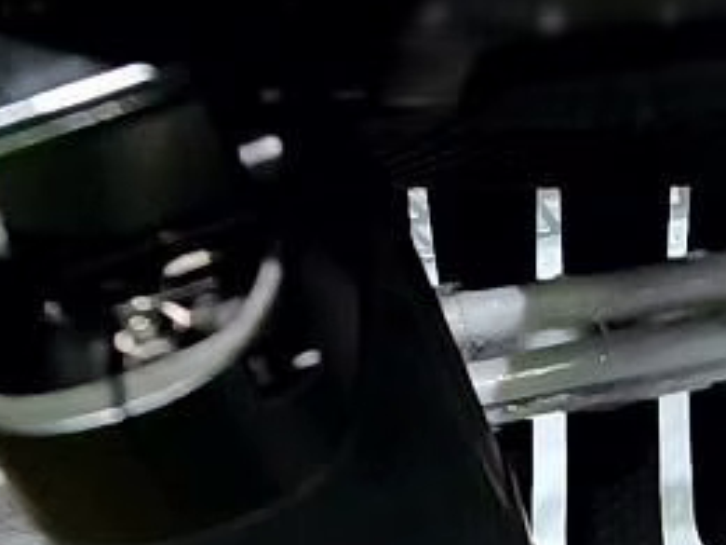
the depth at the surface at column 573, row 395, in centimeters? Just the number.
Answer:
10.7
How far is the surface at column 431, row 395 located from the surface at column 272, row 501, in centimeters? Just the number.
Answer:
1.4
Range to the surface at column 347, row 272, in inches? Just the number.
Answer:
2.4
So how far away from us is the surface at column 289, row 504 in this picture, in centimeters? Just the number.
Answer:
6.3
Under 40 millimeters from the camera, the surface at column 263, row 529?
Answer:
no
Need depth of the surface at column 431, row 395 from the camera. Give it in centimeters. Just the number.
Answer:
6.6
